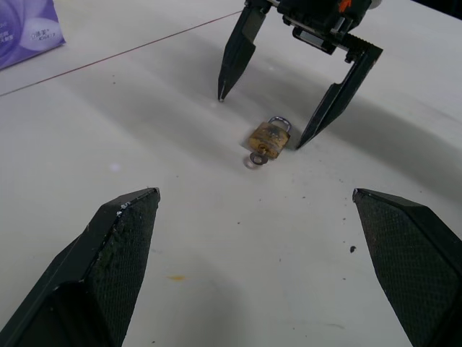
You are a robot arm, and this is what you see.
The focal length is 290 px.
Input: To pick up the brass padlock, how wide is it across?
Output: 0.024 metres
